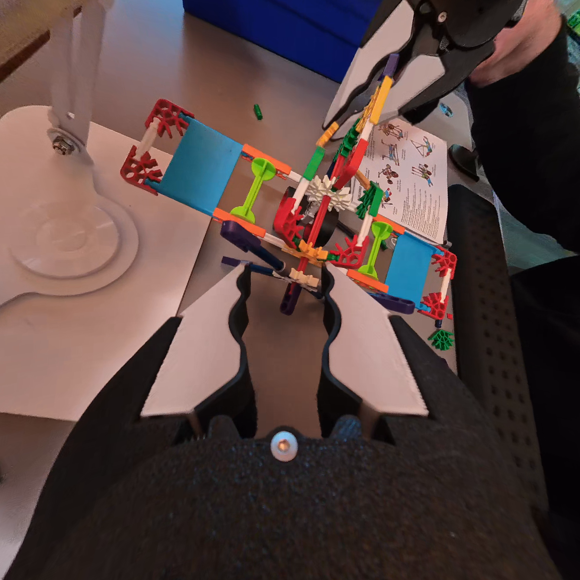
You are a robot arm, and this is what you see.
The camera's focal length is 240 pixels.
Say the depth of point (196, 226). Round it. Seen from the camera, point (196, 226) lies at a depth of 22 cm.
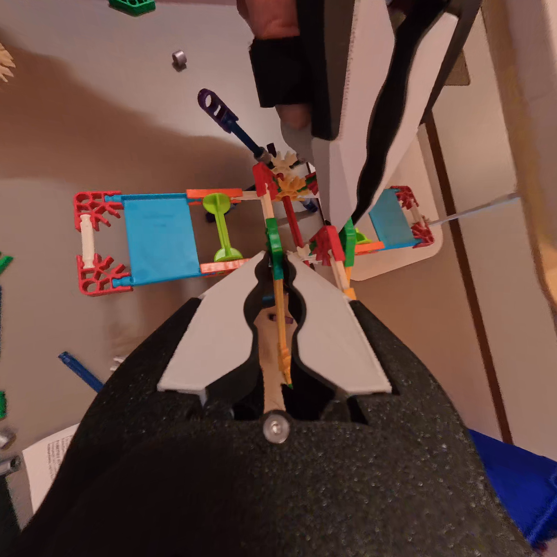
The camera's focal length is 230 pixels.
Say the depth of point (449, 338). Round it. Seen from the camera, point (449, 338) lies at a depth of 31 cm.
